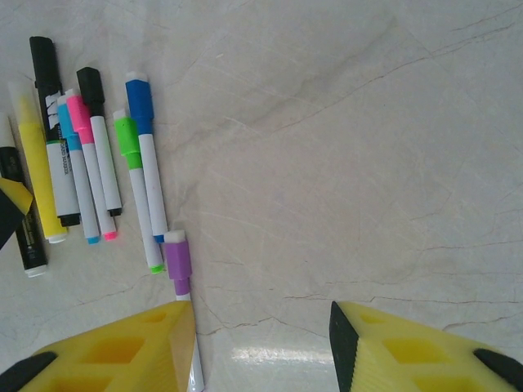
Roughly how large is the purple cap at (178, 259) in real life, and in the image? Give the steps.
Physical size ≈ 4.2 cm
Edge pixels: (174, 231), (183, 294)
Apparent size = √((183 − 174)² + (294 − 231)²) = 64 px
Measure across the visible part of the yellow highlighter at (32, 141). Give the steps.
Physical size ≈ 14.1 cm
Edge pixels: (19, 84), (57, 242)
Apparent size = √((57 − 19)² + (242 − 84)²) = 163 px
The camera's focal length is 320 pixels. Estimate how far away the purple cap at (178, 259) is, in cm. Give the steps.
Distance = focal length × physical size / apparent size = 320 × 4.2 / 64 = 21.0 cm
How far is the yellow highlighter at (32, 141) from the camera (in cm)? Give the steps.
Distance = focal length × physical size / apparent size = 320 × 14.1 / 163 = 27.7 cm
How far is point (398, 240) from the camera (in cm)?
16.1
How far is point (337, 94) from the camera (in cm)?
16.7
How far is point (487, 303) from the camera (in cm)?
14.8
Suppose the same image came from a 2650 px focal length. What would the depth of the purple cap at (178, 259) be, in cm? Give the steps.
Distance = focal length × physical size / apparent size = 2650 × 4.2 / 64 = 173.9 cm
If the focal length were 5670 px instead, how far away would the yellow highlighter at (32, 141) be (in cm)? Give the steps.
Distance = focal length × physical size / apparent size = 5670 × 14.1 / 163 = 490.5 cm
